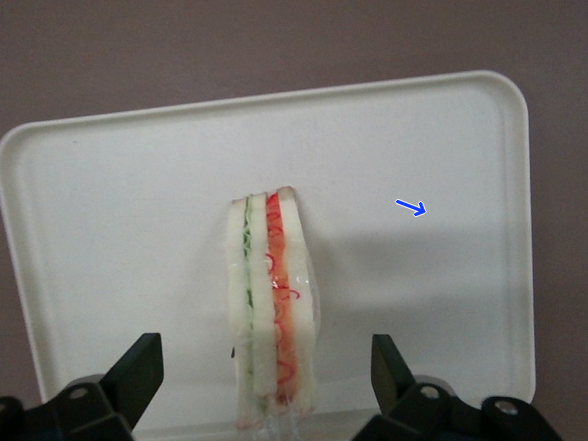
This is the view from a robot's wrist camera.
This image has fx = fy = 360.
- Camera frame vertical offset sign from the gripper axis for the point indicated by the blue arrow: Up
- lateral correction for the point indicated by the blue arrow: Right
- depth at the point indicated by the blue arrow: 26 centimetres
